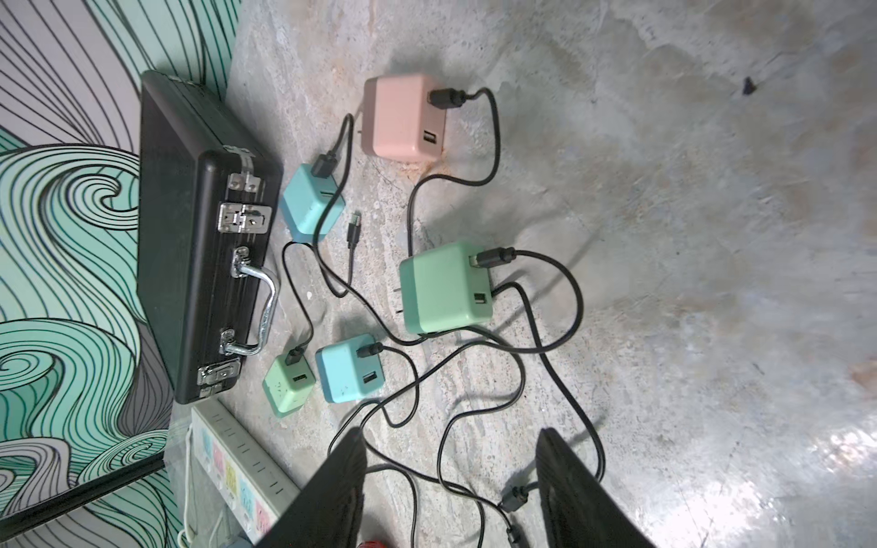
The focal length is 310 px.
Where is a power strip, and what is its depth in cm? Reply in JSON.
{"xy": [257, 489], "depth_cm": 33.2}
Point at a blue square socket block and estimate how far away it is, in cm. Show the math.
Location: (351, 375)
Opposite edges: (320, 377), (380, 362)
Size in pixels = sqrt((380 - 320)^2 + (377 - 362)^2) = 62 px
True size: about 4.8 cm
Depth = focal length * true size / size in pixels = 310 * 4.8 / 62 = 24.0 cm
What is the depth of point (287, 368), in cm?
29.0
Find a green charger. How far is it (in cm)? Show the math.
Location: (446, 286)
Opposite edges: (401, 293), (489, 280)
Size in pixels = sqrt((489 - 401)^2 + (293 - 280)^2) = 89 px
True size: about 5.0 cm
Depth = focal length * true size / size in pixels = 310 * 5.0 / 89 = 17.4 cm
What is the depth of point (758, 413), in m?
0.117
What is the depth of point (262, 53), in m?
0.302
